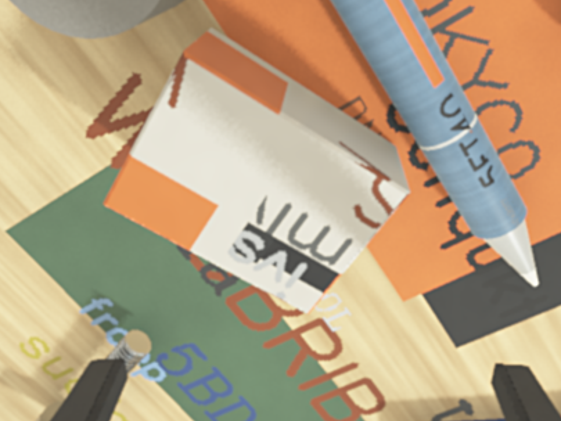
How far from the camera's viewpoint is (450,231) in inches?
6.36

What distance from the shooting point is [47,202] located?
0.168 meters

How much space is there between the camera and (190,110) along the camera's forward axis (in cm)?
11.7

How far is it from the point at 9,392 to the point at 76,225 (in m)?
0.087

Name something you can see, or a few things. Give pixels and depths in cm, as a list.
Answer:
- marker (425, 93): 12.5 cm
- box (258, 173): 12.3 cm

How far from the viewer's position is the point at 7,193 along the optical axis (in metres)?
0.168

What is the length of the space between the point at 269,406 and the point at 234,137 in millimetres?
126

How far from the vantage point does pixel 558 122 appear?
142mm

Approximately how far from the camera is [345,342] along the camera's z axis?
18.6cm

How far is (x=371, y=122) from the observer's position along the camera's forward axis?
0.482ft

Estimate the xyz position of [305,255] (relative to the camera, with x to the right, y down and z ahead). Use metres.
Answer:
(0.006, 0.011, 0.133)

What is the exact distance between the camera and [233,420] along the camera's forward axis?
0.688 ft

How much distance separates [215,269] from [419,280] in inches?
2.65

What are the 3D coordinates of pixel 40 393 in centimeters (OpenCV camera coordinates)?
(-9.3, 7.1, 21.1)

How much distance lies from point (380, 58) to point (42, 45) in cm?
9.2
